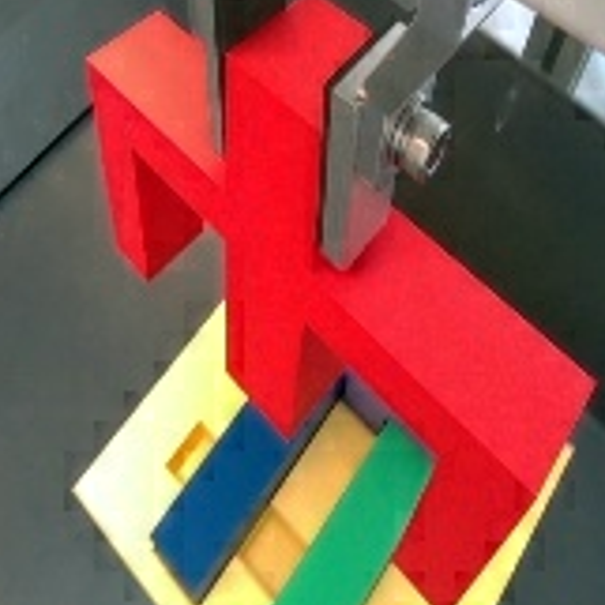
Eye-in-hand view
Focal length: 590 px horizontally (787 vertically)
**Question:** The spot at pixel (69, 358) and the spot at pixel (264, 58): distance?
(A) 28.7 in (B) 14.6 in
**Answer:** B

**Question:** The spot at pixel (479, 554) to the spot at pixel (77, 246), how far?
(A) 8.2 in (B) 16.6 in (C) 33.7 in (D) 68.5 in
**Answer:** B

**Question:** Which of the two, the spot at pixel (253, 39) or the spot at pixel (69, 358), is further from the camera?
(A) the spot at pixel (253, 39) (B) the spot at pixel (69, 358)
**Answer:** B

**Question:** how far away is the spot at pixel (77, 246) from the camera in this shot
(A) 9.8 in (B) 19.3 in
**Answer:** B

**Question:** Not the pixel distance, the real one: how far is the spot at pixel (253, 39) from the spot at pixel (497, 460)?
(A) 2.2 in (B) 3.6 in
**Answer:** B

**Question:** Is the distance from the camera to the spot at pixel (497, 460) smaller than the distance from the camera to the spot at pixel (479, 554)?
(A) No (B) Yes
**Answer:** B

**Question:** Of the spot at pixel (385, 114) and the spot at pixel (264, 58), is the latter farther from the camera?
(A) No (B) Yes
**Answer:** B

